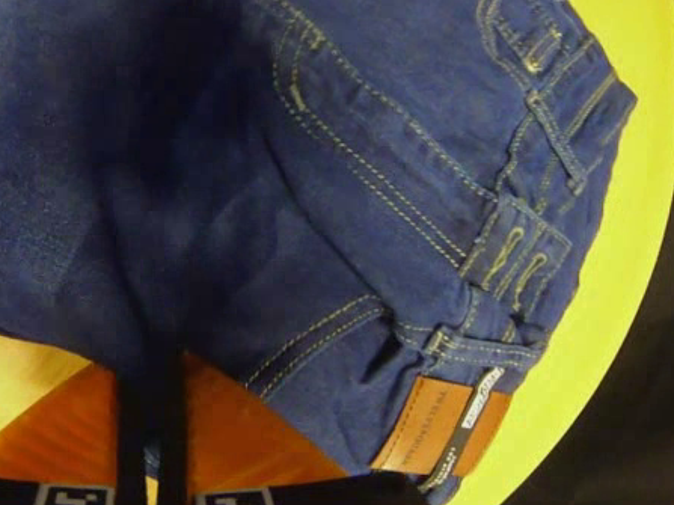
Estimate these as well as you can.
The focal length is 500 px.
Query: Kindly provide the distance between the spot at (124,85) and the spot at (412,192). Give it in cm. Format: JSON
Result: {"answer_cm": 10.8}
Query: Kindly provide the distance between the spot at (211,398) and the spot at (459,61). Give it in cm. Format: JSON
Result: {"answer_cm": 17.0}
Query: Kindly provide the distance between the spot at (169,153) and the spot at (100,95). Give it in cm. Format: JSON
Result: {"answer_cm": 3.1}
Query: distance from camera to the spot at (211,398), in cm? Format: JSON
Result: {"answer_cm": 11.7}
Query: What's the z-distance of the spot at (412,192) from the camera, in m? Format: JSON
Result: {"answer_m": 0.174}
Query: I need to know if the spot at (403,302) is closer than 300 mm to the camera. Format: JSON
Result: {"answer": true}
